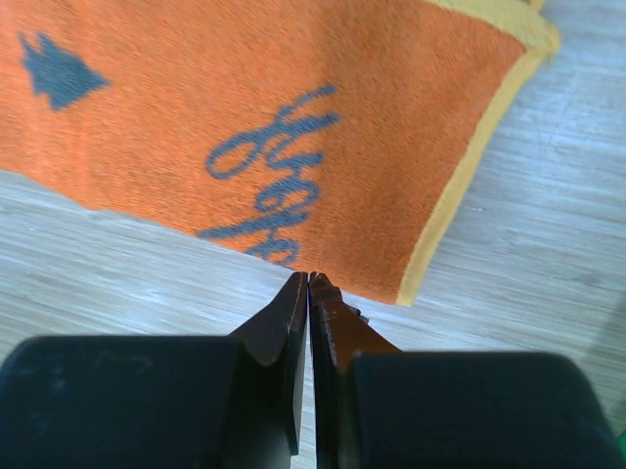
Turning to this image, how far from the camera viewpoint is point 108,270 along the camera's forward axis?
0.224 meters

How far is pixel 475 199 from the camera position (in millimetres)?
142

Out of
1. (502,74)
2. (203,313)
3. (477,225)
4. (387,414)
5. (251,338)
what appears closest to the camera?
(387,414)

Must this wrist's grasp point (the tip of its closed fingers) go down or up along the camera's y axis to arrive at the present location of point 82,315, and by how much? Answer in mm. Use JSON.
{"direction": "down", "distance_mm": 37}

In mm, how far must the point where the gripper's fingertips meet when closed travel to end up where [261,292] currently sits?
57

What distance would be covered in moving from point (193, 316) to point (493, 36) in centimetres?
19.9

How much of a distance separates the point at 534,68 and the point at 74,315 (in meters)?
0.293

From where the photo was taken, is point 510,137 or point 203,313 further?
point 203,313

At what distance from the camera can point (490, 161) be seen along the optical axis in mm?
134

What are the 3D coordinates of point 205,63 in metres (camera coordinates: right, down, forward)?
(-0.039, -0.062, 0.138)

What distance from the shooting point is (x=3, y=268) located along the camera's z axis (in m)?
0.253

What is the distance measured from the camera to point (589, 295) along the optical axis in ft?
0.491

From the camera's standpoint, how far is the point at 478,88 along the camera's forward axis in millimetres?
120

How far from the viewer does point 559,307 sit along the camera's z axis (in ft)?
0.512

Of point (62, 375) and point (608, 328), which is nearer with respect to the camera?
point (62, 375)

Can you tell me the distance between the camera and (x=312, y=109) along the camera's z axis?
13.7 centimetres

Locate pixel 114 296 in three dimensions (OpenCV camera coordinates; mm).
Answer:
(-124, 39, 236)

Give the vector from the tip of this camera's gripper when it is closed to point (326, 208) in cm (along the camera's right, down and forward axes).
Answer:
(0.8, -2.8, 0.5)

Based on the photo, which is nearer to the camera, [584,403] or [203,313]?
[584,403]

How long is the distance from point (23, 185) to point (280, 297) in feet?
0.595

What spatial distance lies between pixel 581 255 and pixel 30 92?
23.1 centimetres

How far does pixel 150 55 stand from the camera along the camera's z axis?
0.142 metres

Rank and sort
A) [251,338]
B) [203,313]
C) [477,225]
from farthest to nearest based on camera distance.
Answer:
[203,313], [477,225], [251,338]

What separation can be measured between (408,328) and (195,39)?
0.153m

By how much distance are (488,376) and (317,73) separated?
120 mm

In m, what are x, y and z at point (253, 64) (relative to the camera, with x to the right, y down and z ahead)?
(-0.021, -0.059, 0.134)

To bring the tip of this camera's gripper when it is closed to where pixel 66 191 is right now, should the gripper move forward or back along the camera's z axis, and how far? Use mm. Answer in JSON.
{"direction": "forward", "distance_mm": 33}
